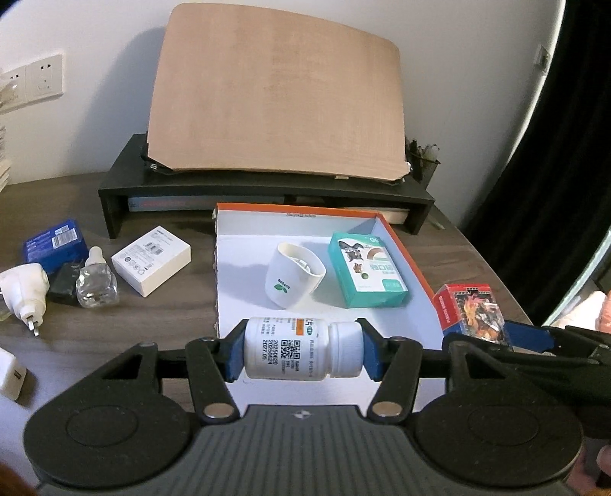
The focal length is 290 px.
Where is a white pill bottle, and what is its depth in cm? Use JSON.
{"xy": [285, 348], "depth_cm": 12.1}
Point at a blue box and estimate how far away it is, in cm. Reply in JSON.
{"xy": [60, 245], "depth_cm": 24.3}
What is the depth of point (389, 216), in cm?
46.6
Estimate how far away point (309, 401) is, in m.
0.23
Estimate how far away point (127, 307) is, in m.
0.26
